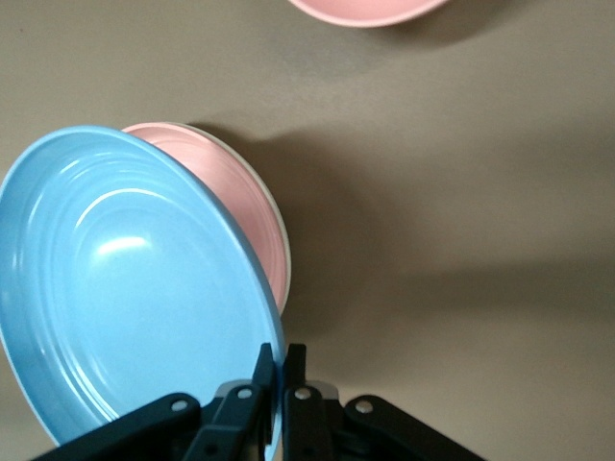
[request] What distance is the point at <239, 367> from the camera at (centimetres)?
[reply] Approx. 17.4 cm
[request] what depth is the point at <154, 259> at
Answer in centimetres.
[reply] Approx. 17.9 cm
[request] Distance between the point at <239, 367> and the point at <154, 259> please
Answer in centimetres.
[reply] Approx. 6.6 cm
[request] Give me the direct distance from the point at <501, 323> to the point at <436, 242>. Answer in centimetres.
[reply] Approx. 7.1 cm
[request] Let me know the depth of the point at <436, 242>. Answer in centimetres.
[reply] Approx. 25.5 cm
